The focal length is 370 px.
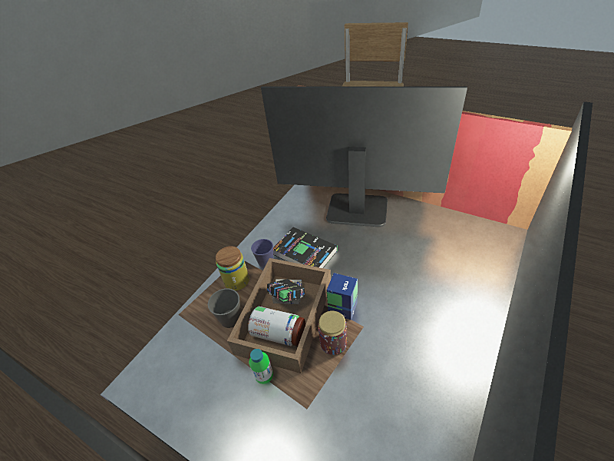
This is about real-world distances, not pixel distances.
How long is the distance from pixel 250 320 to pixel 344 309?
0.264 m

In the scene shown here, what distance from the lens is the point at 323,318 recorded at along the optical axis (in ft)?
3.187

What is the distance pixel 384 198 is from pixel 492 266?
0.457 m

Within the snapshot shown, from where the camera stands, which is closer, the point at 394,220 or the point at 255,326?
the point at 255,326

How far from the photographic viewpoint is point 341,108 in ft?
3.768

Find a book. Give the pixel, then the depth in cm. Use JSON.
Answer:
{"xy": [305, 249], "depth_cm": 126.5}

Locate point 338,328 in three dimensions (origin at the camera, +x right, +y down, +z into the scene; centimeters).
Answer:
(8.1, 24.8, 94.6)

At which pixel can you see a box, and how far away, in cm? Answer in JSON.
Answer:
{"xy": [342, 295], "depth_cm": 101.6}

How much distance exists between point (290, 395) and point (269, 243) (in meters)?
0.486

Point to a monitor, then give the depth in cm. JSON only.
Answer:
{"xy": [363, 141], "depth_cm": 121.3}

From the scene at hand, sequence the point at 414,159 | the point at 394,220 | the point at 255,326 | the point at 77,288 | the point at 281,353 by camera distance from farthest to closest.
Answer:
the point at 77,288
the point at 394,220
the point at 414,159
the point at 255,326
the point at 281,353

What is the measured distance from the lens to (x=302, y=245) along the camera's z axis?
1.279 meters

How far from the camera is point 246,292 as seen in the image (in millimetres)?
1191

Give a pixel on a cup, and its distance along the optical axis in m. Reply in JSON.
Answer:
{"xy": [262, 249], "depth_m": 1.267}

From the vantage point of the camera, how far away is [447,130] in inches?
44.41

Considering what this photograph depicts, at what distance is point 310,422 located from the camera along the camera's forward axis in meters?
0.894

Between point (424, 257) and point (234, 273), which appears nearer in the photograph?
point (234, 273)

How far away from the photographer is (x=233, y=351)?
1023 mm

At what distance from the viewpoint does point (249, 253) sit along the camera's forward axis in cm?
131.2

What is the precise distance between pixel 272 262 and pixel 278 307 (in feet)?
0.467

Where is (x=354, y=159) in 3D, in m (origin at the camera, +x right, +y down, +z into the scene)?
(0.156, -0.235, 1.236)
